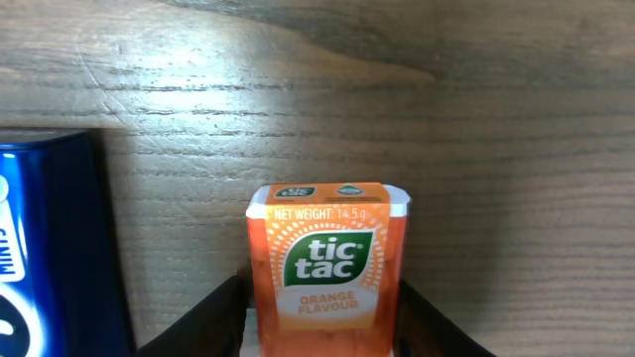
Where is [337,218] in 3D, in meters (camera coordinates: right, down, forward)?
(0.006, 0.009, 0.073)

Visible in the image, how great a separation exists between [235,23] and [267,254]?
0.180ft

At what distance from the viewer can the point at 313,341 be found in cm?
8.3

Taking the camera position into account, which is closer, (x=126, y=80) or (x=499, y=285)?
(x=126, y=80)

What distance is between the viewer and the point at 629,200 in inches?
3.70

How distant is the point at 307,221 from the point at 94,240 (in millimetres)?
55

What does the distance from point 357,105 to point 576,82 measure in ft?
0.19

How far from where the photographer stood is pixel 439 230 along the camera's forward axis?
9.4cm

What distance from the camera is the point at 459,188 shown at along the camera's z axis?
9.0 centimetres

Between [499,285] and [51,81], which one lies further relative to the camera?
[499,285]

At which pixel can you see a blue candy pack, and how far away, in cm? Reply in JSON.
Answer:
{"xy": [50, 249], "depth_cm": 6.8}

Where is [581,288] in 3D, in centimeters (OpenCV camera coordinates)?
(8.7, 3.5, 10.2)

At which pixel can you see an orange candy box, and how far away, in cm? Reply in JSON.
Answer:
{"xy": [327, 260], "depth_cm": 7.6}

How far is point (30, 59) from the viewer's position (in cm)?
7.5

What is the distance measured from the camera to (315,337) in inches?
3.25

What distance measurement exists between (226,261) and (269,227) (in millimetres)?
28

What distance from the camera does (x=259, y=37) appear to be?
0.08 meters

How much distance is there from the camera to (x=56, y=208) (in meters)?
0.07
